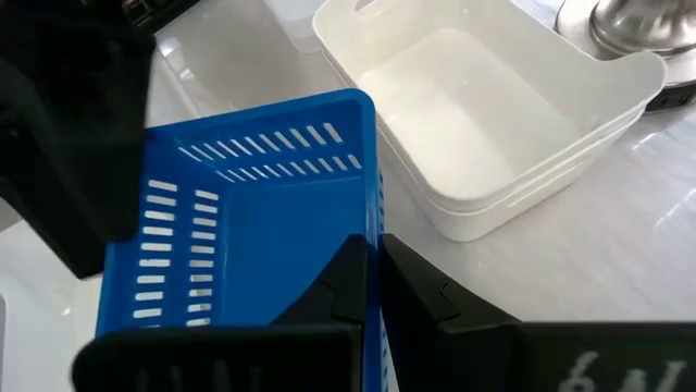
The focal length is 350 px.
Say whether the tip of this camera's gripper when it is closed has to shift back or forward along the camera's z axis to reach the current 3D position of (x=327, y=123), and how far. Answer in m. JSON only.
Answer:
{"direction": "forward", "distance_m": 0.024}

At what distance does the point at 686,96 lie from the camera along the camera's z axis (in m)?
0.245

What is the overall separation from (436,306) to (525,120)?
0.259 m

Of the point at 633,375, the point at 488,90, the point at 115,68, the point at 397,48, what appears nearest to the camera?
the point at 633,375

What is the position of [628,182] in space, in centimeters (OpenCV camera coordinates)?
(20.2, -0.8, 25.0)

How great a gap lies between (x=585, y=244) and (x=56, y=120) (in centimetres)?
29.5

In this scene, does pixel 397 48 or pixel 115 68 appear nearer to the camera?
pixel 115 68

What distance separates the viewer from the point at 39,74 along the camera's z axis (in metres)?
0.114

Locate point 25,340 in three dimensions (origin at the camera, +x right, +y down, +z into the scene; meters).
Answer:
(-0.283, 0.129, 0.311)

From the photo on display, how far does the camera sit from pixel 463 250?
26.3 centimetres

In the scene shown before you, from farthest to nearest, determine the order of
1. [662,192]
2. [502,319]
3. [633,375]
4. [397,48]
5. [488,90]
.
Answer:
[397,48] > [488,90] > [662,192] > [502,319] > [633,375]

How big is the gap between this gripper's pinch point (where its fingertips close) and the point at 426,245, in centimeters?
17.3

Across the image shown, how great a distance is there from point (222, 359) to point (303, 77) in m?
0.381

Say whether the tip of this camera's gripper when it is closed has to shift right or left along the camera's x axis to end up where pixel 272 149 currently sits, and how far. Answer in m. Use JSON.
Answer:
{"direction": "left", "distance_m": 0.042}

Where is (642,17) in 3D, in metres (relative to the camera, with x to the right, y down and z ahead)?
(0.211, -0.125, 0.249)

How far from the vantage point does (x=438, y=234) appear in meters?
0.274

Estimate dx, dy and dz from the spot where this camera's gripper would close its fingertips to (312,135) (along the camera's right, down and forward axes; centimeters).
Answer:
(-2.4, -4.2, 3.1)

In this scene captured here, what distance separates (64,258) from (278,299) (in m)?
0.089

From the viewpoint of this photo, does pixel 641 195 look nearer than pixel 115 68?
No

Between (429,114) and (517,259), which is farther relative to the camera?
(429,114)

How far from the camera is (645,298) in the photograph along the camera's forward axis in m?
0.219

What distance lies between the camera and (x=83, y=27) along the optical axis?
0.115 meters

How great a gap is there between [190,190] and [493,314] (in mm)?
149

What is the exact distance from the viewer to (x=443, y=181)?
11.03 inches

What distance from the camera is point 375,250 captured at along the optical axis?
0.098 m

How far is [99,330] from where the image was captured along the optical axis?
0.424 feet

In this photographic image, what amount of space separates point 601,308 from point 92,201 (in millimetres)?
280
